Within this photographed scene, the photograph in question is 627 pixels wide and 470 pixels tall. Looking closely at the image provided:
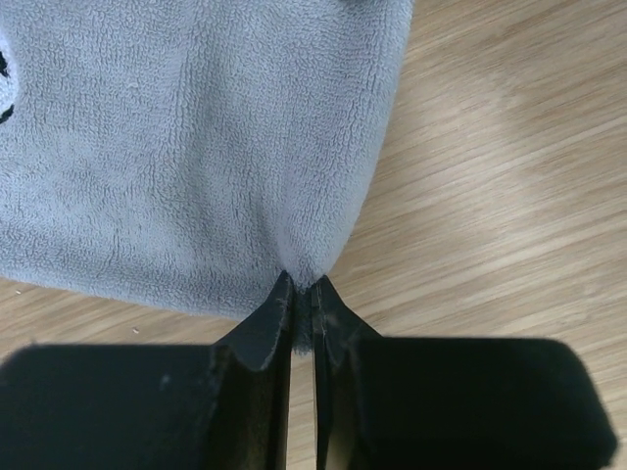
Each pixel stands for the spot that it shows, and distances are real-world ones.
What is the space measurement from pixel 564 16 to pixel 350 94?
0.258 feet

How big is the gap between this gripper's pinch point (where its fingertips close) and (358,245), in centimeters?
2.5

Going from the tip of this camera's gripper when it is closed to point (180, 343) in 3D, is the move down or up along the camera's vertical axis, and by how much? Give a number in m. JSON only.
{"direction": "down", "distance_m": 0.027}

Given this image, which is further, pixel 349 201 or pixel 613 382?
pixel 613 382

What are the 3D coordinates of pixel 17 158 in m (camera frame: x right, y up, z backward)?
(-0.106, 0.028, -0.135)

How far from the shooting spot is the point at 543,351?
0.114 feet

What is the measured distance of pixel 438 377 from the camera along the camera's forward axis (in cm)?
3.3

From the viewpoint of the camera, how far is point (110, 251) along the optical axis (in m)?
0.140

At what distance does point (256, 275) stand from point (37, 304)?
10.2 cm

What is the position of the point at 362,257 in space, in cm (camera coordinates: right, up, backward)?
(1.9, -0.8, -15.0)

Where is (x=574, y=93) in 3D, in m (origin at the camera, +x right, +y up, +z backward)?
(0.091, 0.050, -0.133)

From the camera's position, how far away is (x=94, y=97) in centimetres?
13.0

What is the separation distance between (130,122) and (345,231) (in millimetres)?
82

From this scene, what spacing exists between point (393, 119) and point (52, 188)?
0.125 m

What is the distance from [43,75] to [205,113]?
0.190 feet

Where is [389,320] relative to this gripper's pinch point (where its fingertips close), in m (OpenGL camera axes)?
(0.034, -0.015, -0.006)

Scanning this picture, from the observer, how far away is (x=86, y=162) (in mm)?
134

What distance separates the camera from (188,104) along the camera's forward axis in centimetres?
12.7

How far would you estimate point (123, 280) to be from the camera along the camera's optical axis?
14.3 cm

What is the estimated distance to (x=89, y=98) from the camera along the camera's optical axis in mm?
130

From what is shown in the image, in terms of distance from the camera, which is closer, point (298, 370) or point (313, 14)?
point (313, 14)

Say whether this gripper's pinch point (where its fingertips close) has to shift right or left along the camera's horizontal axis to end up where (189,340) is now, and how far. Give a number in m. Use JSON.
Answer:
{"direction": "left", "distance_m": 0.050}

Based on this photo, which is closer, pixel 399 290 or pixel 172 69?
pixel 172 69

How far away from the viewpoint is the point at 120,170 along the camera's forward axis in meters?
0.134

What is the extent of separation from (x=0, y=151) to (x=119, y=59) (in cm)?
5.5
